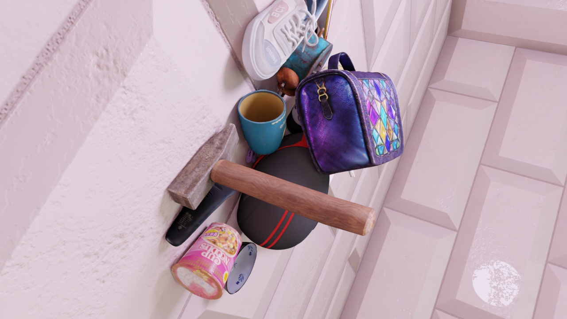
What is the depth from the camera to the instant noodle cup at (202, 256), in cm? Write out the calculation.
Edge pixels: (238, 232), (187, 290)
True size parallel to the image plane ≈ 13.7 cm
Size in pixels = √((238 − 187)² + (290 − 232)²) = 77 px
Focal length ≈ 410 px
Depth = focal length × true size / size in pixels = 410 × 13.7 / 77 = 72.9 cm
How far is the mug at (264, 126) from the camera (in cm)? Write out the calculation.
Edge pixels: (261, 89), (261, 154)
True size parallel to the image plane ≈ 12.2 cm
Size in pixels = 154 − 89 = 65 px
Depth = focal length × true size / size in pixels = 410 × 12.2 / 65 = 77.0 cm
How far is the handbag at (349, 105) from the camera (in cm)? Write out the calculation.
Edge pixels: (343, 52), (343, 172)
True size parallel to the image plane ≈ 22.8 cm
Size in pixels = 172 − 52 = 120 px
Depth = focal length × true size / size in pixels = 410 × 22.8 / 120 = 77.9 cm
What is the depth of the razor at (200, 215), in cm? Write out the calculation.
Edge pixels: (166, 241), (223, 186)
True size parallel to the image plane ≈ 13.3 cm
Size in pixels = √((223 − 166)² + (241 − 186)²) = 79 px
Depth = focal length × true size / size in pixels = 410 × 13.3 / 79 = 69.0 cm
